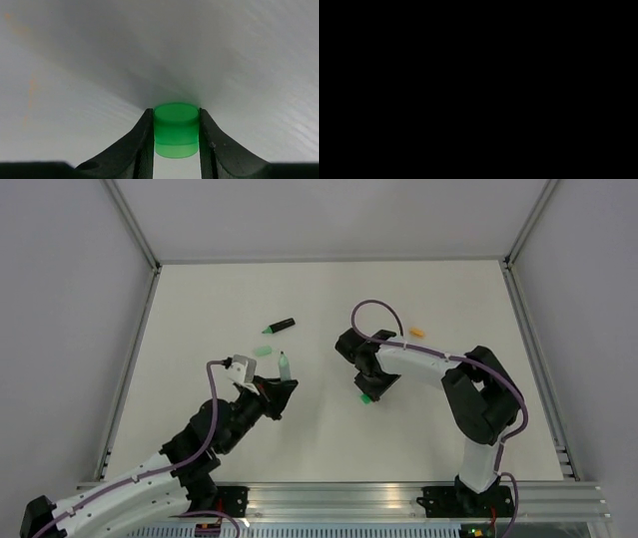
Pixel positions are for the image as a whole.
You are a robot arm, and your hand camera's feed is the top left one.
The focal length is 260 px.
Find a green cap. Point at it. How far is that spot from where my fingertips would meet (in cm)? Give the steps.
Where the fingertips would meet: pixel (176, 116), depth ≈ 14.9 cm
Green cap: pixel (176, 131), depth ≈ 13.7 cm
Forward = object depth - fingertip depth = 13.7 - 14.9 = -1.2 cm
Right of the fingertips ≈ 0.0 cm
Down from the fingertips ≈ 0.6 cm
Straight-line distance = √(forward² + right² + down²) = √((-1.2)² + 0.0² + 0.6²) = 1.3 cm
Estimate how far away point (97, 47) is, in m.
0.133
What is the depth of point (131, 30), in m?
0.128
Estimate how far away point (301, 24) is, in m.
0.124
